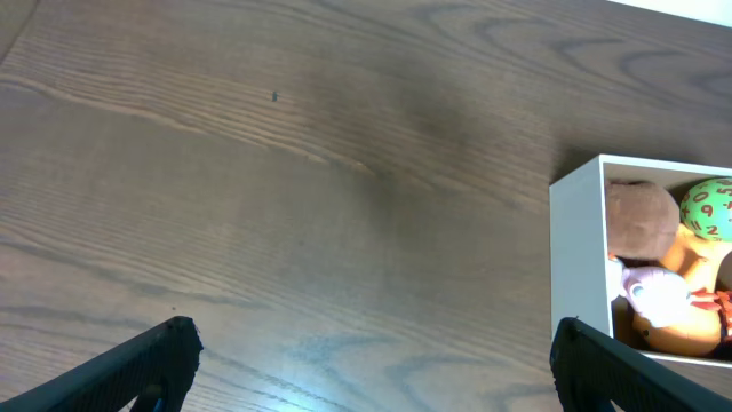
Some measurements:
> Tool tip moves 0.36m along its heading. Still short of the green ball seen at (707,199) afterwards?
nope
> Must the end effector translate rightward to align with the green ball seen at (707,199)?
yep
